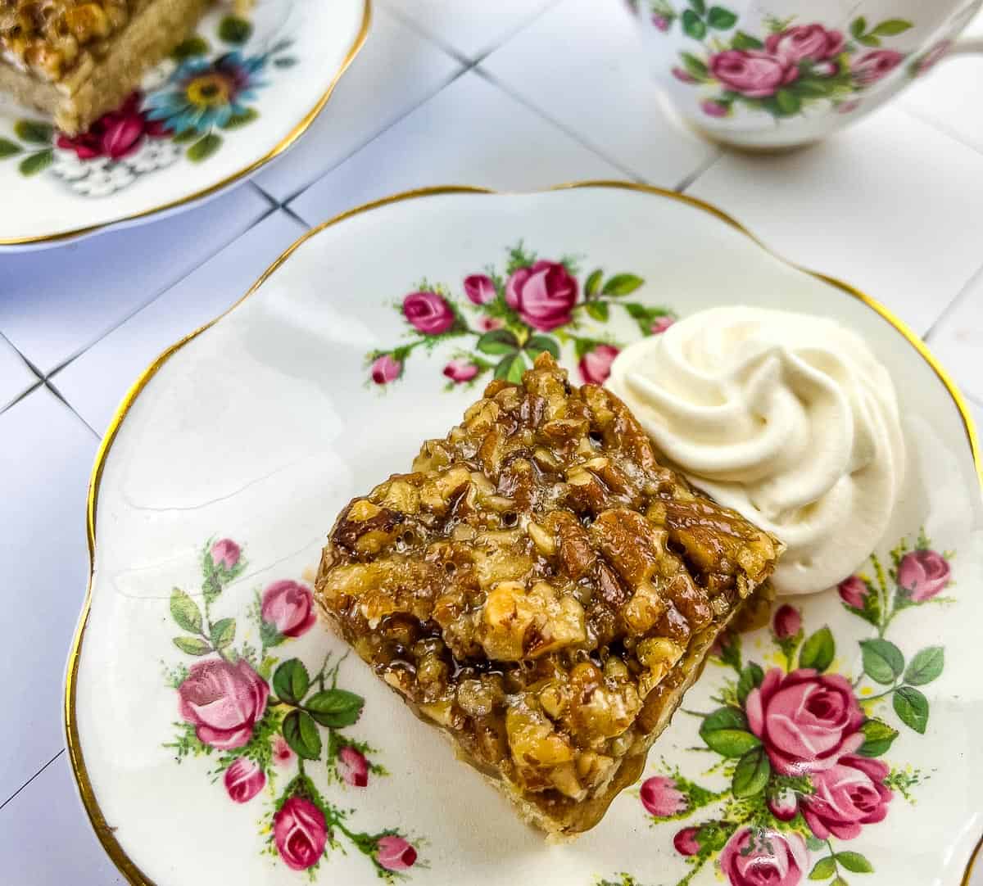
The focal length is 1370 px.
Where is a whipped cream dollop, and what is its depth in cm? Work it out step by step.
Position in the image: (776, 431)
Opposite edges: (667, 330), (885, 527)
Apparent size = √((885 − 667)² + (527 − 330)²) = 294 px
True size ≈ 5.0 cm
Distance = focal length × true size ÷ apparent size = 1370 × 5.0 ÷ 294 = 23.3 cm
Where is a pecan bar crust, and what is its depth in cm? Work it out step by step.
Position in the image: (540, 589)
Opposite edges: (488, 385), (603, 813)
Apparent size = √((603 − 488)² + (813 − 385)²) = 443 px
True size ≈ 6.7 cm
Distance = focal length × true size ÷ apparent size = 1370 × 6.7 ÷ 443 = 20.7 cm
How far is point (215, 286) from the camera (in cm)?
26.6
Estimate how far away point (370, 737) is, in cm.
22.5
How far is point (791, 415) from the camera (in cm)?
23.1
